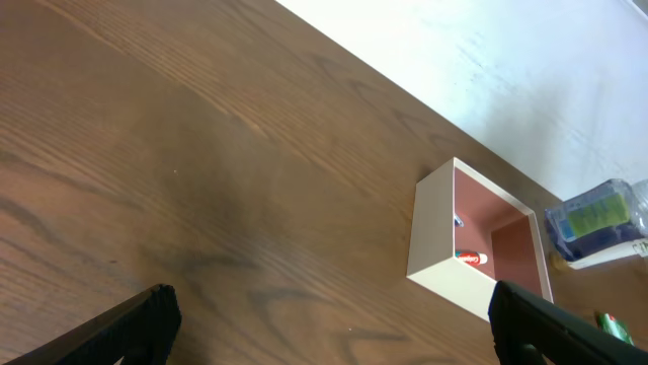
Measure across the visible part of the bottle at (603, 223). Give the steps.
Real size ≈ 7.0 cm
Edges: (592, 190), (611, 245)
Size in the image = √((611 - 592)² + (245 - 190)²) = 58 px
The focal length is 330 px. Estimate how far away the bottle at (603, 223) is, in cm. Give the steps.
Depth = focal length · real size / size in the image = 330 · 7.0 / 58 = 39.8 cm
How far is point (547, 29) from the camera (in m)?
0.59
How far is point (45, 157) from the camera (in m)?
0.33
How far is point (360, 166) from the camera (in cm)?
54.7
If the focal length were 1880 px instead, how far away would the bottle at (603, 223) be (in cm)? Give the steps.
Depth = focal length · real size / size in the image = 1880 · 7.0 / 58 = 226.9 cm
